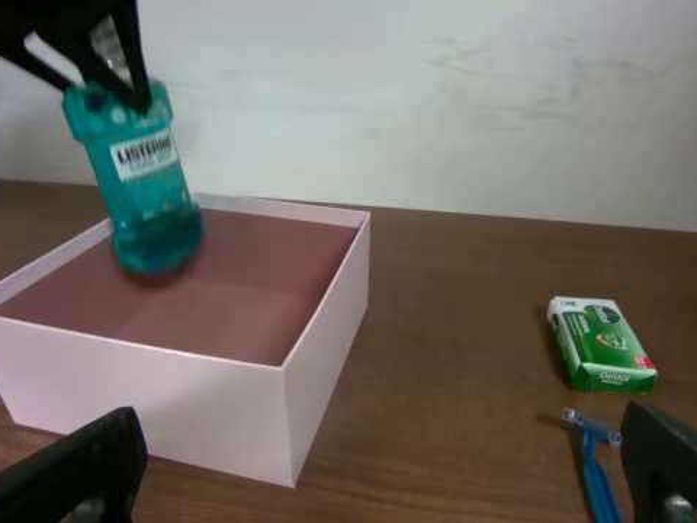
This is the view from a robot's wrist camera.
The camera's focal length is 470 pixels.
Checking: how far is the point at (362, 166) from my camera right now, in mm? About 613 mm
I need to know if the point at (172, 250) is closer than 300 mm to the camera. No
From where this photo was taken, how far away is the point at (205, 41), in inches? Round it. About 22 in
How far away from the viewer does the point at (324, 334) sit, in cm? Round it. About 29 cm
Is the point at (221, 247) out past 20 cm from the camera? Yes
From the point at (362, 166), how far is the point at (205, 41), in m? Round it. About 0.24 m
